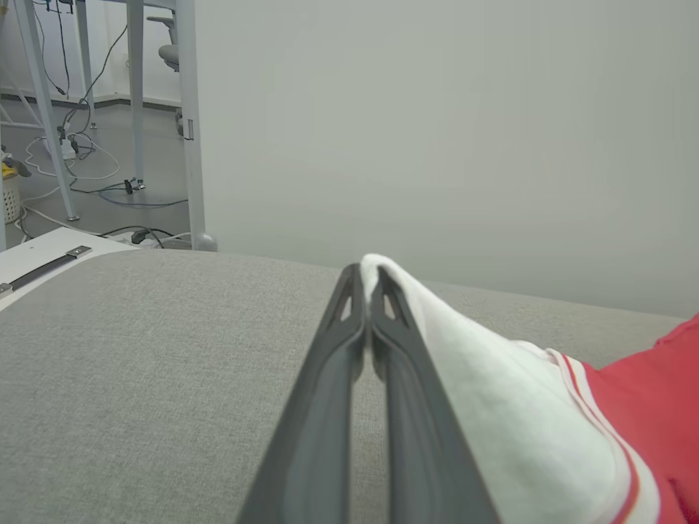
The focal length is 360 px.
Operator: Check the photo: how much farther is the spot at pixel (43,159) than the spot at pixel (531,223)? (Unit: m) Just the number.
Robot: 0.940
Operator: Check the photo: how much farther is the spot at pixel (153,279) than the spot at pixel (180,453)? (Unit: m) Just the number.
Robot: 0.151
Operator: Check the photo: how much farther is the spot at pixel (72,172) than the spot at pixel (212,21)? (Unit: m) Just the number.
Robot: 1.003
Operator: How far is the spot at pixel (318,129) from where the picture was taken? (Unit: m) Just the number.
Robot: 0.562
Operator: Estimate the distance that separates the spot at pixel (43,159) and the spot at pixel (153,279). (Unit: m) Just the number.
Robot: 1.729
Operator: Say how far the spot at pixel (531,223) is from the spot at pixel (318,129). (Unit: m) Just the number.
Robot: 0.393
